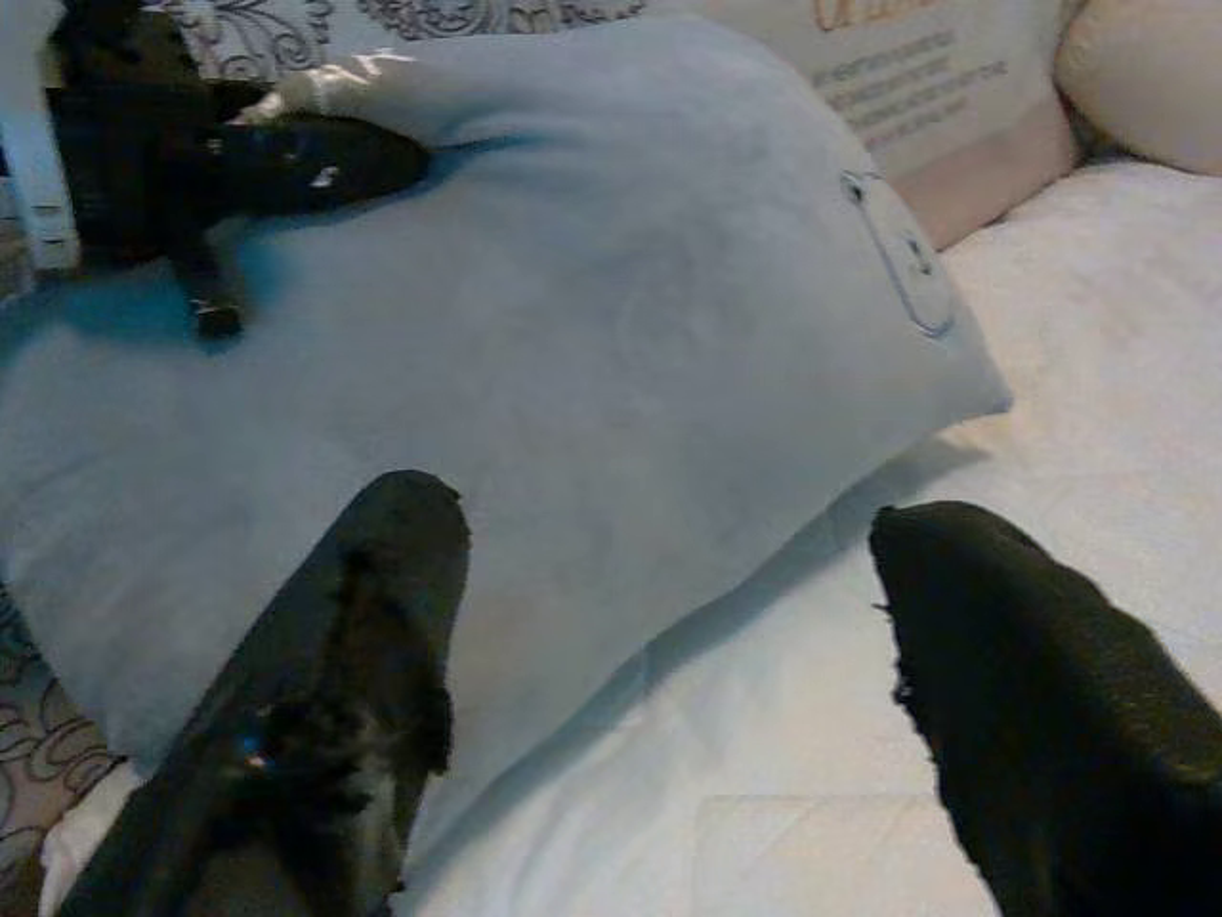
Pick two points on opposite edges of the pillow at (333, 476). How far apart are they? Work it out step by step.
Real size ~ 36.0 cm
Edge pixels: (60, 677), (830, 111)
Size in pixels = sqrt((830 - 60)**2 + (677 - 111)**2) = 956 px
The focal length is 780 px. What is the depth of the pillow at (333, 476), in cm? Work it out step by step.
Depth = focal length * real size / size in pixels = 780 * 36.0 / 956 = 29.4 cm
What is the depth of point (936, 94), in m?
0.675
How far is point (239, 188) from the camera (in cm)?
23.6
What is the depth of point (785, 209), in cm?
31.8
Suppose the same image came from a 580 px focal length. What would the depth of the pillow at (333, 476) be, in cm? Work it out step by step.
Depth = focal length * real size / size in pixels = 580 * 36.0 / 956 = 21.8 cm
